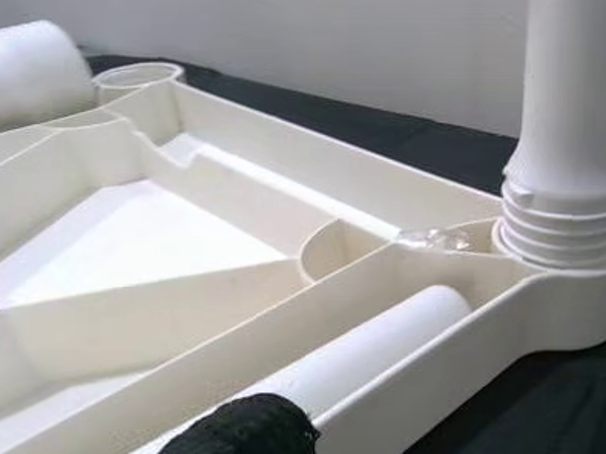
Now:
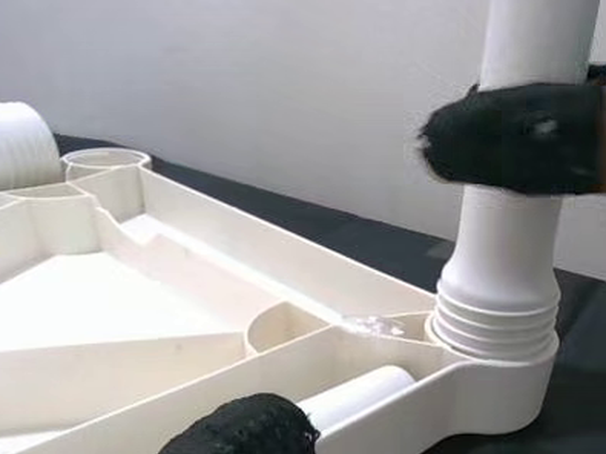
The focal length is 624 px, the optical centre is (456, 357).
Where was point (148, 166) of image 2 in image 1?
[181, 79]
